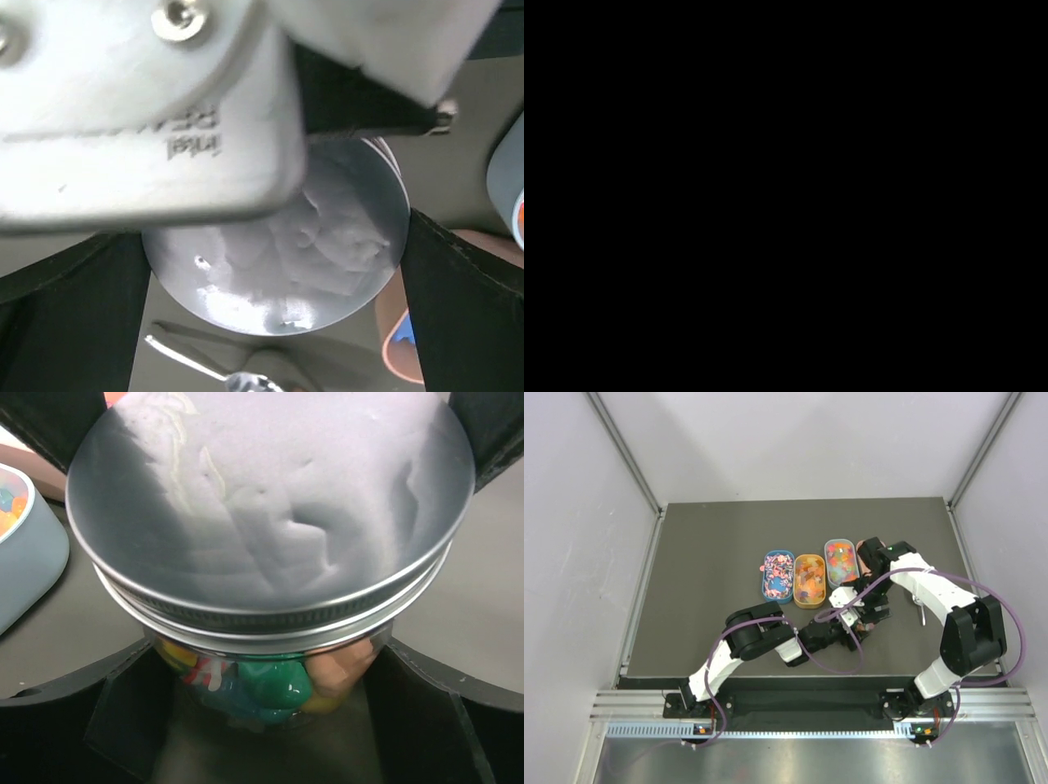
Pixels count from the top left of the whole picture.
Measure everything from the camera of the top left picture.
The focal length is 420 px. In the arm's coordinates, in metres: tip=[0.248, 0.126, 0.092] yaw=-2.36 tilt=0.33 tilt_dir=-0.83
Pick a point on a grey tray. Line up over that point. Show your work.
Grey tray: pixel (511, 171)
Where the gripper would land: (278, 217)
Error right in the image ≈ 0.115 m
Error up in the image ≈ -0.017 m, after correcting for the viewing angle (in raw pixels, the point is above the landing spot)
Image right, in the arm's axes = (cos(yaw), sin(yaw)) = (cos(-2.36), sin(-2.36)) = (-0.710, -0.704)
Image up, in the arm's axes = (-sin(yaw), cos(yaw)) = (0.704, -0.710)
Move = error right × image right + error up × image up = 0.115 × (-0.710, -0.704) + (-0.017) × (0.704, -0.710) = (-0.094, -0.069) m
Target = tip + move = (0.248, 0.126) + (-0.094, -0.069) = (0.154, 0.057) m
Length of the move = √((-0.094)² + (-0.069)²) = 0.117 m
Lined up already (within 0.02 m)? 0.117 ≥ 0.02, so no
